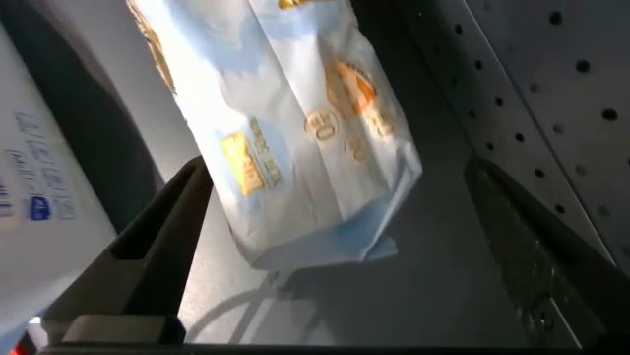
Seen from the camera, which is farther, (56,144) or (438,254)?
(438,254)

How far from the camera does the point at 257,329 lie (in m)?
0.192

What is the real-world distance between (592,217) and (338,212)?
162 mm

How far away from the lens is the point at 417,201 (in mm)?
217

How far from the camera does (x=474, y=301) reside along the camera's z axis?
21.8 centimetres

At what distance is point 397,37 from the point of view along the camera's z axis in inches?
8.90

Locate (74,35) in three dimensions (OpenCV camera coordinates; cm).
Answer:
(-14.2, -8.6, 19.5)

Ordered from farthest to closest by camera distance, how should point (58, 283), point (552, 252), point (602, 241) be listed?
point (602, 241) → point (58, 283) → point (552, 252)

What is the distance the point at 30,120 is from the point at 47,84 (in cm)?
7.0

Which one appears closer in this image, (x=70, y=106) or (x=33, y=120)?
(x=33, y=120)

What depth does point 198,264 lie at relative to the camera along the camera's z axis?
191 millimetres

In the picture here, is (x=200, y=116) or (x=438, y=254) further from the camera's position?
(x=438, y=254)

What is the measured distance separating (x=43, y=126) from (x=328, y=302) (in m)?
0.174

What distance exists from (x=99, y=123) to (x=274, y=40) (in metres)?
0.144

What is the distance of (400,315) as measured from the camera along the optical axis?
209mm

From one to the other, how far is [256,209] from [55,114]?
0.169m

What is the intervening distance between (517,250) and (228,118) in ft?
0.303

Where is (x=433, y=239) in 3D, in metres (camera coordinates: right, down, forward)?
(0.083, 0.041, 0.217)

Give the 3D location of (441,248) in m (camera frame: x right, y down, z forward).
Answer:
(0.088, 0.048, 0.217)

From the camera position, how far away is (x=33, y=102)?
14.8cm

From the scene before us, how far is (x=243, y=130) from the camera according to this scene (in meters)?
0.095

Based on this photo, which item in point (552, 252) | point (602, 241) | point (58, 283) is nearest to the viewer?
point (552, 252)

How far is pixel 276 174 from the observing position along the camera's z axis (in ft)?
0.315
